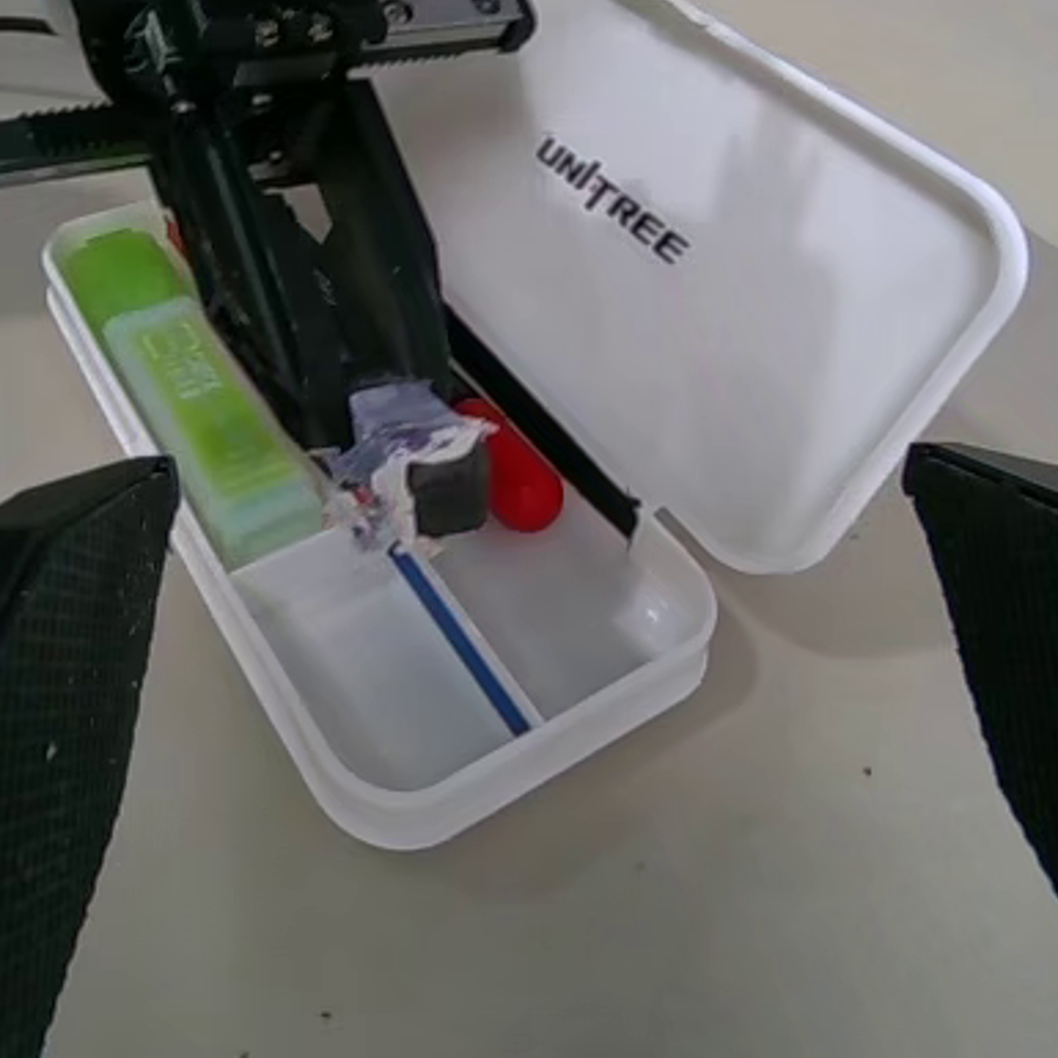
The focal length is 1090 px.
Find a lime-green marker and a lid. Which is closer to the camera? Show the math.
Lime-green marker: at (190, 402), depth ≈ 25.3 cm
Lid: at (748, 287), depth ≈ 22.1 cm
Compare the depths: 22.1 < 25.3
Closer: lid
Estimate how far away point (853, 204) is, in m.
0.204
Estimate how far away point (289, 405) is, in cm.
18.9
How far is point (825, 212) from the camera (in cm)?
20.9
